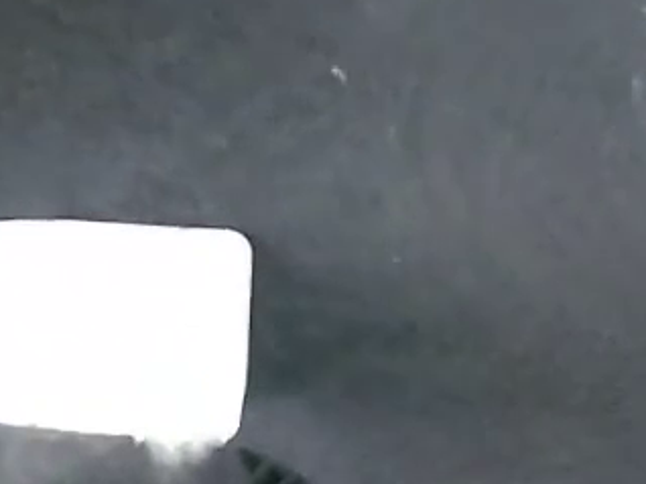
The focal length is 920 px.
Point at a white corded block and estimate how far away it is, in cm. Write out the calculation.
Position in the image: (72, 326)
Edges: (63, 430), (75, 223)
Size in pixels = √((75 − 63)² + (430 − 223)²) = 207 px
Actual size ≈ 3.2 cm
Depth = focal length × actual size / size in pixels = 920 × 3.2 / 207 = 14.2 cm
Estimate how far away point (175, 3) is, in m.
0.13
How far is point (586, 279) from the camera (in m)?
0.14
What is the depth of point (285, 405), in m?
0.16
